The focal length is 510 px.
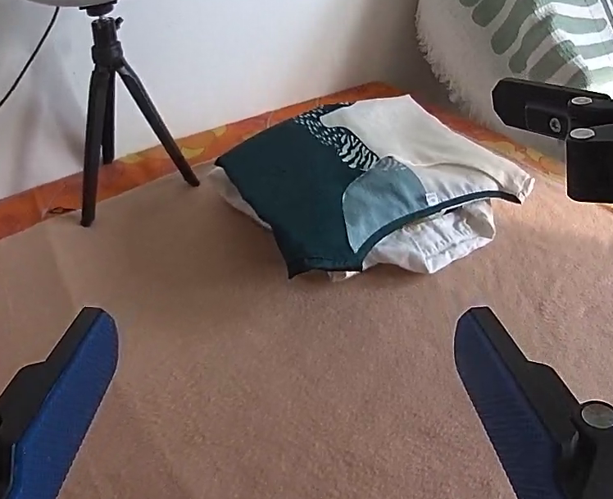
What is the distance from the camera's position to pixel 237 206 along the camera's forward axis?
0.515 m

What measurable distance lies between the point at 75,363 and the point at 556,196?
580mm

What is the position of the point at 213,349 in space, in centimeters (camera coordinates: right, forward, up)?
(-7.0, 37.8, -7.7)

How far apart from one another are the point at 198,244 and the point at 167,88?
0.819 feet

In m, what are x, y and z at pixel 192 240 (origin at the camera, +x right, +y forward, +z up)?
(-0.111, 0.482, 0.008)

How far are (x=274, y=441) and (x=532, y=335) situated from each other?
223mm

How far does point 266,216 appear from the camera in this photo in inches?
16.95

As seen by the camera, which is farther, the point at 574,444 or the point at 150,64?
the point at 150,64

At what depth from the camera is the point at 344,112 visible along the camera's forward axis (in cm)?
55.2

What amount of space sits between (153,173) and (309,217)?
24.5 cm

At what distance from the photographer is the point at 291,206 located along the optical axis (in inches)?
17.36

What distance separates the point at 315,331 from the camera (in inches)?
15.58

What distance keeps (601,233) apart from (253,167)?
1.262ft

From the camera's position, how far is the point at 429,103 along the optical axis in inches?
31.16

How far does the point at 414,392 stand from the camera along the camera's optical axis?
349 mm

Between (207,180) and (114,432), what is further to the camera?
(207,180)

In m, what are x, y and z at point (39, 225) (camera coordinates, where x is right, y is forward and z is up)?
(-0.286, 0.490, 0.019)

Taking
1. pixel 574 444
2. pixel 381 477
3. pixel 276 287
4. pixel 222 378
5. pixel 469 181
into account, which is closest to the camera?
pixel 574 444

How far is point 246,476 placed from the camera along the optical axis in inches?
11.67

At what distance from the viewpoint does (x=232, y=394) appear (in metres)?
0.345

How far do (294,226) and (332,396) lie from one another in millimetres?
147

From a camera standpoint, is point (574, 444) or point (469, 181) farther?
point (469, 181)

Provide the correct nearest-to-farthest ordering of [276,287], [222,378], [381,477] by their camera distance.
[381,477] < [222,378] < [276,287]
